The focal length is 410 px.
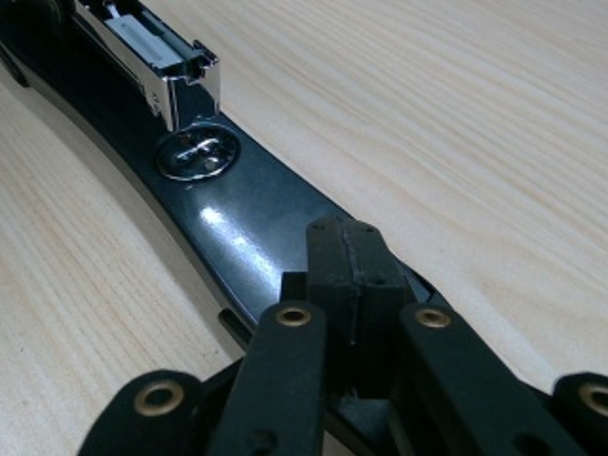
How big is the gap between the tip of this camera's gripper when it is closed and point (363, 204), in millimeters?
43

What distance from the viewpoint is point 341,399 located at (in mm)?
82

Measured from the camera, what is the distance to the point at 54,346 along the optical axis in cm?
11.1

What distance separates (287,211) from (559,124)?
0.150 meters

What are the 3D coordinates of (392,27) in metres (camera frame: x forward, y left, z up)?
(0.223, -0.048, 0.109)

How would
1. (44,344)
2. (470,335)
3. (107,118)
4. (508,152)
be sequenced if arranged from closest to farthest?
(470,335) → (44,344) → (107,118) → (508,152)

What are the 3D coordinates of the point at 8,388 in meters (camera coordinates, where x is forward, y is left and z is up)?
(0.104, 0.075, -0.041)

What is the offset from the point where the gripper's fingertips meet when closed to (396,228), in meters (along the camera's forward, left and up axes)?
(0.033, -0.024, 0.006)

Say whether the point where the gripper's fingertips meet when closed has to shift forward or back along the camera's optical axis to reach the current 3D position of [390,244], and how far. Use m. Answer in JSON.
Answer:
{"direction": "forward", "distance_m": 0.029}

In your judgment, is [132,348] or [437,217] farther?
[437,217]

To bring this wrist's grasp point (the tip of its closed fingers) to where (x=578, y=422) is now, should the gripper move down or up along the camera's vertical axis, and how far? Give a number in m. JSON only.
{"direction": "down", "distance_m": 0.019}

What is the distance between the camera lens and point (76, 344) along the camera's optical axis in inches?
4.41

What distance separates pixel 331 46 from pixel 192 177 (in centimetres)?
11.8

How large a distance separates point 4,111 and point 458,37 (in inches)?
8.64

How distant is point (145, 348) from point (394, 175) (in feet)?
0.347

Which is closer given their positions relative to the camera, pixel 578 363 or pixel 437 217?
pixel 578 363

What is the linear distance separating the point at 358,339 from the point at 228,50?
165mm

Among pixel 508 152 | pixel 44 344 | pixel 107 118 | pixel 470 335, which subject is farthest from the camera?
pixel 508 152

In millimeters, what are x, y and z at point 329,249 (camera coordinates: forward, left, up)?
(87, -5, -5)

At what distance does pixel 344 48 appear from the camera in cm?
20.7

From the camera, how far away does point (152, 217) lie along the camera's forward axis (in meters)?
0.137

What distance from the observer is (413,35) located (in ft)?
0.724

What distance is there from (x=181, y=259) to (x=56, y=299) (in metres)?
0.037

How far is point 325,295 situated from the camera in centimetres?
7.6

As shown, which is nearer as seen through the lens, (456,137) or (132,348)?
(132,348)

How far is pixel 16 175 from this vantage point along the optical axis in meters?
0.141

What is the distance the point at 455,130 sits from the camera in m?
0.180
